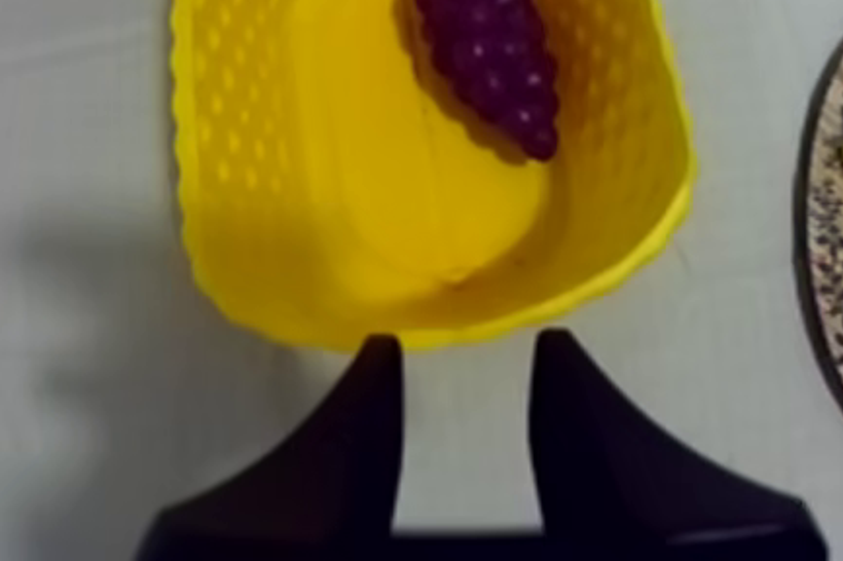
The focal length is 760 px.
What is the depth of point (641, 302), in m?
0.371
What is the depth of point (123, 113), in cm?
40.1
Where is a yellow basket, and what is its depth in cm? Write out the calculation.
Pixel: (226, 121)
Opposite edges: (171, 96), (677, 73)
Size in pixels = sqrt((677 - 171)^2 + (96 - 73)^2) = 507 px
Real size ≈ 19.8 cm
Distance = focal length * real size / size in pixels = 760 * 19.8 / 507 = 29.7 cm
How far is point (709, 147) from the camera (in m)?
0.382
